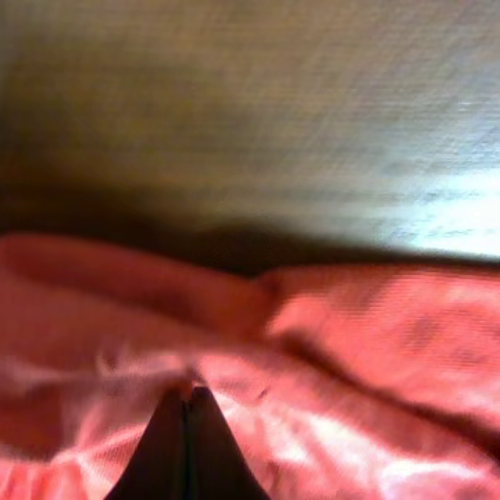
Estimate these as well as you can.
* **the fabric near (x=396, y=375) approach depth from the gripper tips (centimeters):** 1.2
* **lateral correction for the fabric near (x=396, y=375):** right
